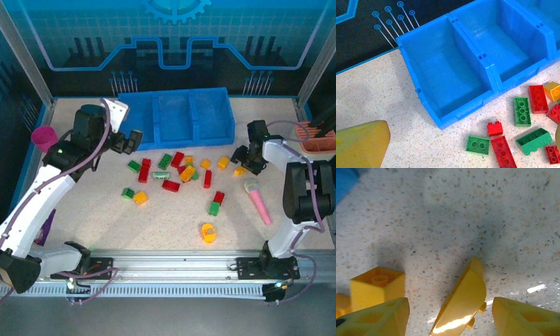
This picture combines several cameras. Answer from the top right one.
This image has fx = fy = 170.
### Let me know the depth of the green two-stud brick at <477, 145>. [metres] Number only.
0.351

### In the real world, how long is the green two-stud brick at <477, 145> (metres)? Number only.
0.047

